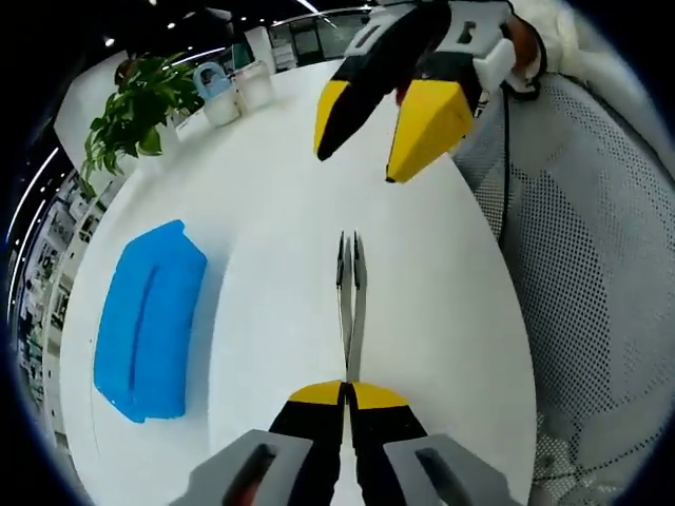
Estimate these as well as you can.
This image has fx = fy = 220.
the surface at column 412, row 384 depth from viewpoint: 0.12 meters
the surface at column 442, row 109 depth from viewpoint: 0.06 meters
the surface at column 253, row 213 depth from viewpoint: 0.21 meters
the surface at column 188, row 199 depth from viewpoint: 0.26 meters
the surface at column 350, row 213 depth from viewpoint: 0.19 meters
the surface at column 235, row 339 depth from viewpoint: 0.15 meters
